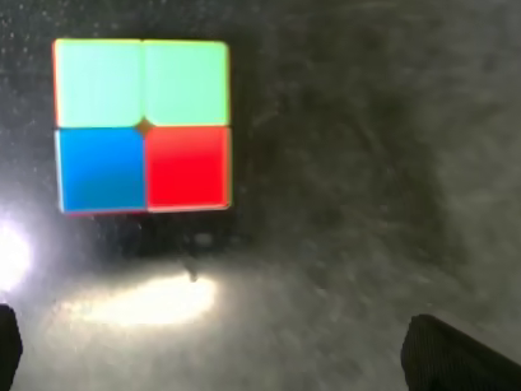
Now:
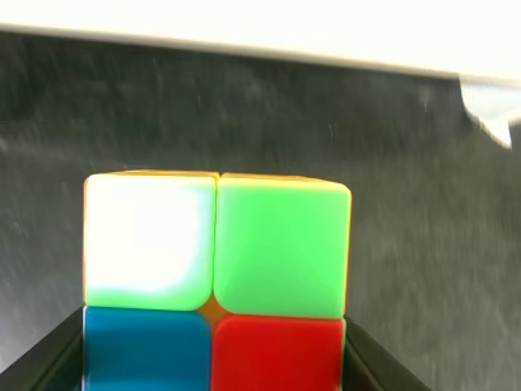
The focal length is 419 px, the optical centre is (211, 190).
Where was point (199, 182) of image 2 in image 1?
moved
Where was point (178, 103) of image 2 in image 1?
out of view
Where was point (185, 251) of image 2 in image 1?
moved
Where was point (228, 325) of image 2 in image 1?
moved
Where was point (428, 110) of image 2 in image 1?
out of view
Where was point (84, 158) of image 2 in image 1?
out of view
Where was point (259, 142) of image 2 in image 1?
out of view
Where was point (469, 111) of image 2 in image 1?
out of view
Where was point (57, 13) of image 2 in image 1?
out of view
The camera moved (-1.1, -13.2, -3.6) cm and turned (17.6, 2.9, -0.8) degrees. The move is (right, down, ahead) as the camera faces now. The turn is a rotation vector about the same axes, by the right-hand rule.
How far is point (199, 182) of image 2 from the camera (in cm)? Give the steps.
In image 1: it moved, so can't triangulate
Estimated depth ≈ 7.7 cm
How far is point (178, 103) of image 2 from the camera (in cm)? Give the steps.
In image 1: out of view, so can't triangulate
Estimated depth ≈ 25.6 cm
